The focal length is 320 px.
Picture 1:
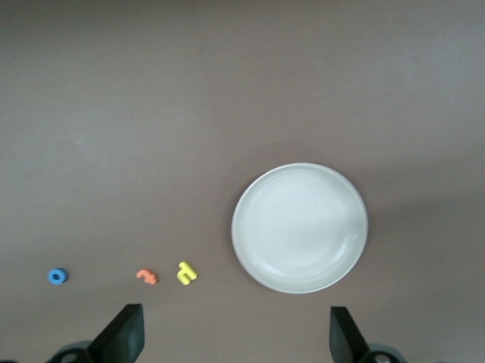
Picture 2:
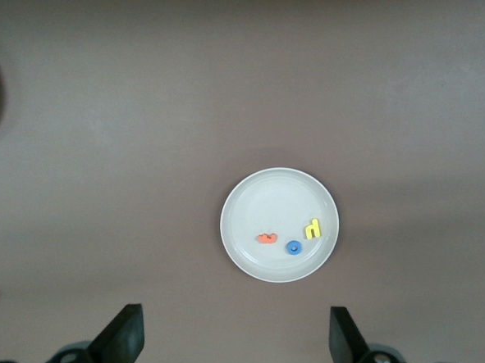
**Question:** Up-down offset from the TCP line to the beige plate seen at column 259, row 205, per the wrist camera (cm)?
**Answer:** up: 0.3 cm

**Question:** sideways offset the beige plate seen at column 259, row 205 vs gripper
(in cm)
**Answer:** right: 1.3 cm

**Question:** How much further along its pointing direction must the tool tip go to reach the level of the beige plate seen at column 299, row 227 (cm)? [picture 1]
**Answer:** approximately 32.1 cm

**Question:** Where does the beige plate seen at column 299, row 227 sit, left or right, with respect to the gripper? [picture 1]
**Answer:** right

